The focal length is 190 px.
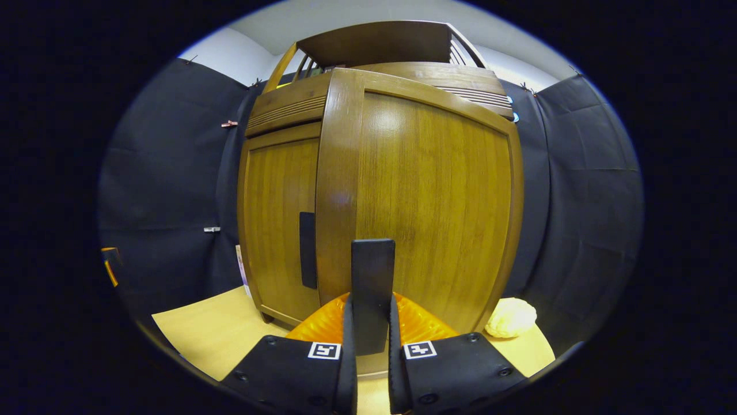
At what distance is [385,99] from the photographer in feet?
0.463

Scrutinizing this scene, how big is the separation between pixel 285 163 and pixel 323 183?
0.217 m

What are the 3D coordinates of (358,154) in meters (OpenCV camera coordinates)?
(-0.009, -0.053, 0.141)

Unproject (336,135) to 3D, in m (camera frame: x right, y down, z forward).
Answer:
(-0.026, -0.069, 0.134)

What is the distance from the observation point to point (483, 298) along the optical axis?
0.681ft

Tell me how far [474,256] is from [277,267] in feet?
1.159

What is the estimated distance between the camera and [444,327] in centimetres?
7.9

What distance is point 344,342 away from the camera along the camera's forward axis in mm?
71

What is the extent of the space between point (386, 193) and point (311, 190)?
181mm

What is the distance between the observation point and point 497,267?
8.01 inches

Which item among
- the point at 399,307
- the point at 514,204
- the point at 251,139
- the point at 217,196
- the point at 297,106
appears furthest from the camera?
the point at 217,196

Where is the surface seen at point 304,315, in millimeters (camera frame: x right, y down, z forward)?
(-144, 262, 334)

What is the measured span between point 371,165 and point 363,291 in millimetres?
110

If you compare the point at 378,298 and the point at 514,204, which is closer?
the point at 378,298

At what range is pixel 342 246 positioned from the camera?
14.6 centimetres

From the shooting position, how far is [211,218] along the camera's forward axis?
691 mm

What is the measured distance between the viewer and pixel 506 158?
182mm

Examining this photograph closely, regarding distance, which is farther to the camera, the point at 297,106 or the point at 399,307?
the point at 297,106

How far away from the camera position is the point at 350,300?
121mm

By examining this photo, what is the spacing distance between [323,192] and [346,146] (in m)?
0.045

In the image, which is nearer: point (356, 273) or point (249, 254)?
point (356, 273)

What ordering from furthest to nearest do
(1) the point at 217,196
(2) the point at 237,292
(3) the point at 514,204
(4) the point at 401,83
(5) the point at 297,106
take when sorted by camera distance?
(1) the point at 217,196
(2) the point at 237,292
(5) the point at 297,106
(3) the point at 514,204
(4) the point at 401,83

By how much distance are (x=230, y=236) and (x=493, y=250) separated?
3.525ft
